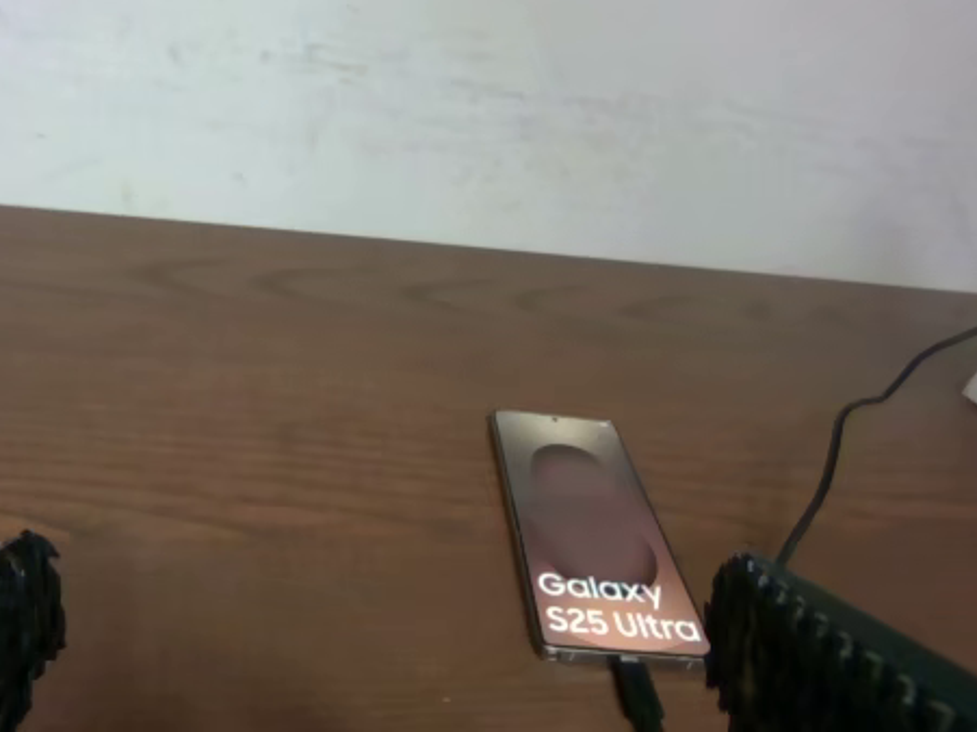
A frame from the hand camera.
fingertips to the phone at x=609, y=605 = 9.6 inches
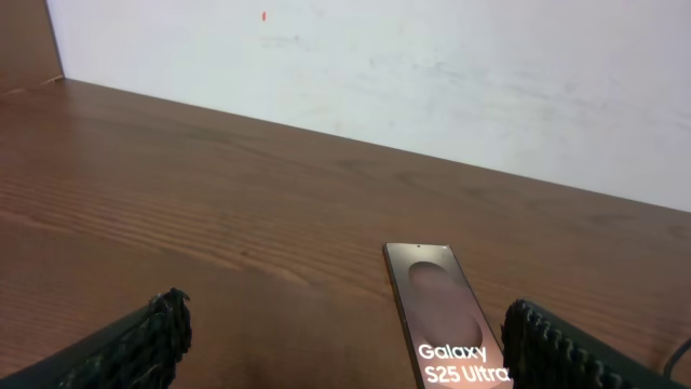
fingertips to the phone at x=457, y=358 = 8.5 inches
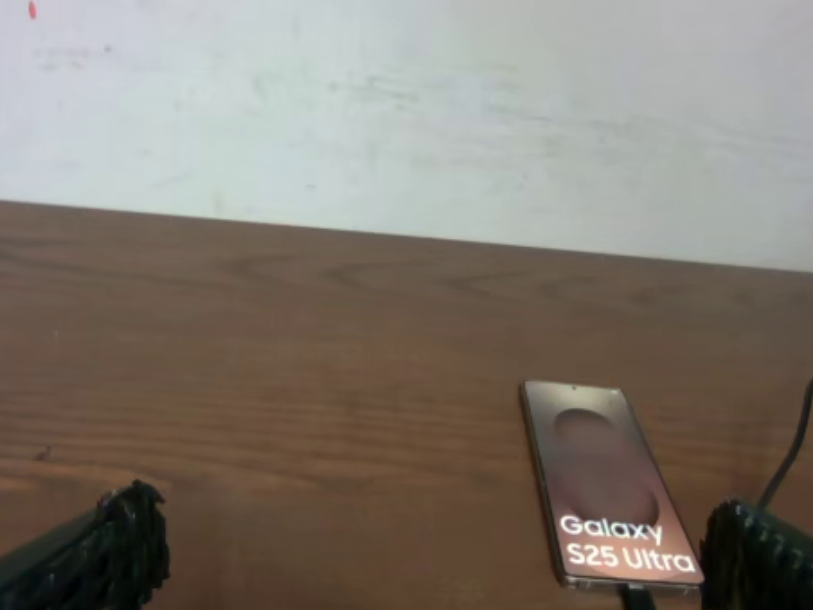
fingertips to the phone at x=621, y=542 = 9.6 inches
